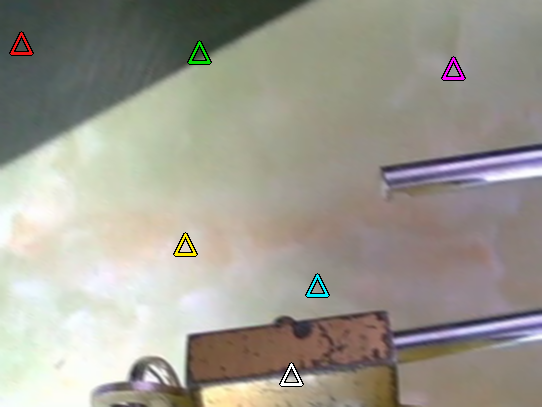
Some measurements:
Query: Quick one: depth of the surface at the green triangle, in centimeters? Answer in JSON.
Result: {"estimate_cm": 13.7}
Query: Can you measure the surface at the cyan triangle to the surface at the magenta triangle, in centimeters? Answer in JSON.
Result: {"estimate_cm": 5.4}
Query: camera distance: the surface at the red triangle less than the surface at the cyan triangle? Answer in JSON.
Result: {"estimate": true}
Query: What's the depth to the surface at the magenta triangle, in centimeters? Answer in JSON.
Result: {"estimate_cm": 12.6}
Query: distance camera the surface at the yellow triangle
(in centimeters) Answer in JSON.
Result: {"estimate_cm": 13.9}
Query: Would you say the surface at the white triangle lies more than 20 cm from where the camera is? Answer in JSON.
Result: {"estimate": false}
